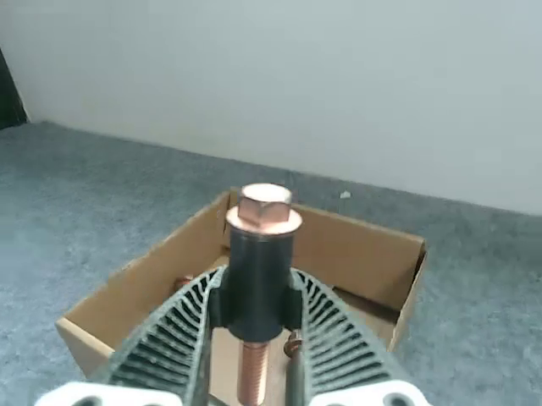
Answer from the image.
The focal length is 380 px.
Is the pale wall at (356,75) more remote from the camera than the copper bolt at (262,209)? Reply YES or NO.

YES

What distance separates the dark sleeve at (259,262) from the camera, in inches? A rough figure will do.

4 inches

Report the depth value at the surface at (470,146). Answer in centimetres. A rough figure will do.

34 centimetres

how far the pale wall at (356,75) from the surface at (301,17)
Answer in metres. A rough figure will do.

0.07 metres

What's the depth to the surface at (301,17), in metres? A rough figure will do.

0.35 metres

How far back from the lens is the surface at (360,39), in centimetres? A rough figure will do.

34 centimetres

